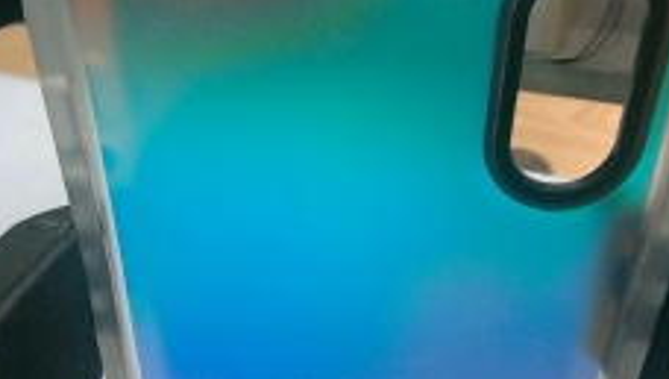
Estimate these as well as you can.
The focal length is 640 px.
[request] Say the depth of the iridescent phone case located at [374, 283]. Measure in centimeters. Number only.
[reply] 8.4
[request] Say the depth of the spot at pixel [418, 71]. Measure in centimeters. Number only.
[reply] 7.5
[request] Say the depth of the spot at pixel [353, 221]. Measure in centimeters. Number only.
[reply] 8.1
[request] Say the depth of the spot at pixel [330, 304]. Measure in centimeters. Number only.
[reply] 8.6
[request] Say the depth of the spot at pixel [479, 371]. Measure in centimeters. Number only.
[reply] 9.0
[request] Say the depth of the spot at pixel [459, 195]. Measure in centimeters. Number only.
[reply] 8.0
